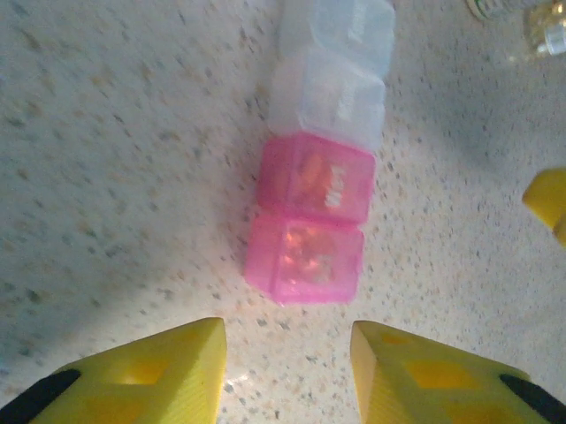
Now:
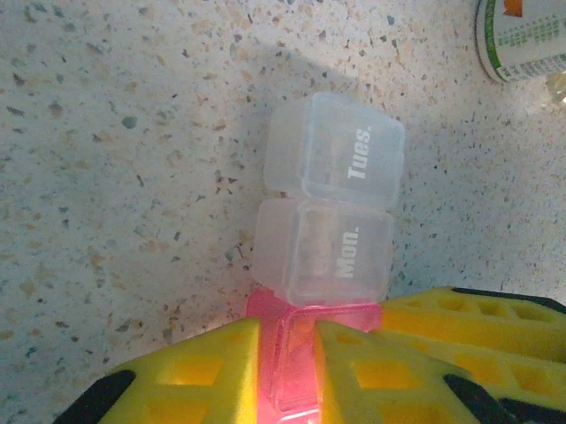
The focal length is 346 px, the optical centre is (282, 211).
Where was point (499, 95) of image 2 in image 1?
[480, 31]
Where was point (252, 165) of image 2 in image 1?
[269, 34]
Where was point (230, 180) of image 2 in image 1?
[252, 41]
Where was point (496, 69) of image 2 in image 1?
[477, 1]
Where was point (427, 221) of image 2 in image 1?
[413, 126]
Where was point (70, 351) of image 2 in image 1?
[124, 145]
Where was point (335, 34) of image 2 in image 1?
out of view
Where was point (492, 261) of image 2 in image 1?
[470, 180]
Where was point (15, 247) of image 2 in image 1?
[89, 49]
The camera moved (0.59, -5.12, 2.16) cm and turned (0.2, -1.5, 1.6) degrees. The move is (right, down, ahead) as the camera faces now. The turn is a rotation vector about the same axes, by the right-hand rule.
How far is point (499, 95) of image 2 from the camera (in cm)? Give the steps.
In image 1: (480, 31)
Lens distortion: small
With the camera's turn undone = (480, 31) rotated by (-0.2, 1.5, -1.6) degrees = (487, 24)
Parallax in y = 24 − 95 = -71 px
Pixels from centre = 24 − 211 = -187 px
Depth = (focal length × move down − pixels from centre × move ahead) / parallax = (346 × (-5.12) − (-187) × 2.16) / (-71) = (-1771.52 − (-403.92)) / (-71) = -1367.6 / (-71) = 19.3 cm
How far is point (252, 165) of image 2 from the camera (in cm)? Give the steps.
In image 1: (269, 34)
Lens distortion: small
With the camera's turn undone = (269, 34) rotated by (-0.2, 1.5, -1.6) degrees = (273, 36)
Parallax in y = 36 − 165 = -129 px
Pixels from centre = 36 − 211 = -175 px
Depth = (focal length × move down − pixels from centre × move ahead) / parallax = (346 × (-5.12) − (-175) × 2.16) / (-129) = (-1771.52 − (-378)) / (-129) = -1393.52 / (-129) = 10.8 cm
